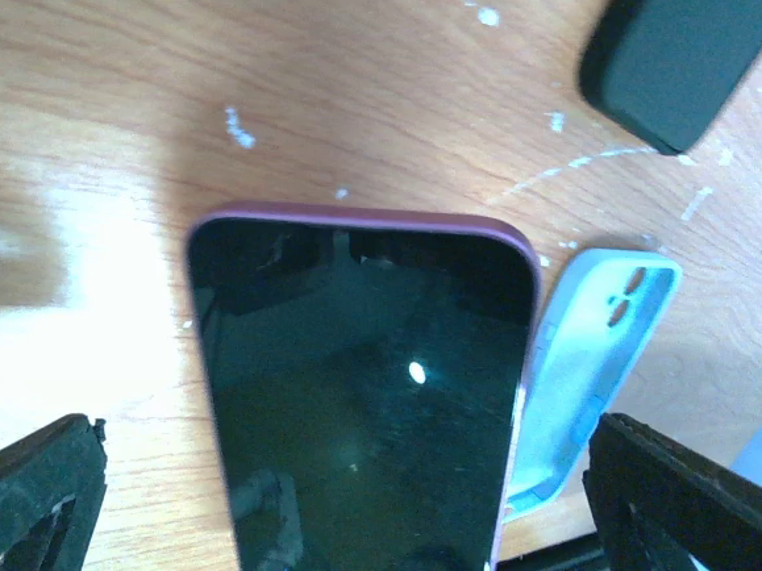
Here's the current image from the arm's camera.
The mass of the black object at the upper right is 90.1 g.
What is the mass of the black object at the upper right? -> The mass of the black object at the upper right is 90.1 g.
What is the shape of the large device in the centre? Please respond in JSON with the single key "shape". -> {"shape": "rounded rectangle"}
How much distance separates the camera from the blue case at (591, 361)? Measure in mm. Roughly is fine. Return JSON. -> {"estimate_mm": 256}
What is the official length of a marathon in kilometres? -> The official length of a marathon is 42.195 kilometres.
Do we move right or left to line up with the blue case at (591, 361)? Return JSON. -> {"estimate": "right"}
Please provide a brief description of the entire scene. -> A device with a dark, glossy screen and a purple edge lies on a wood-grain surface marked with pale flecks, beside a light blue phone case. A black object with rounded corners is at the upper right, and dark gripper fingers enter from the lower left and lower right. Bright light reflects off the surface on the left.
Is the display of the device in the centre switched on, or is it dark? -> It is dark.
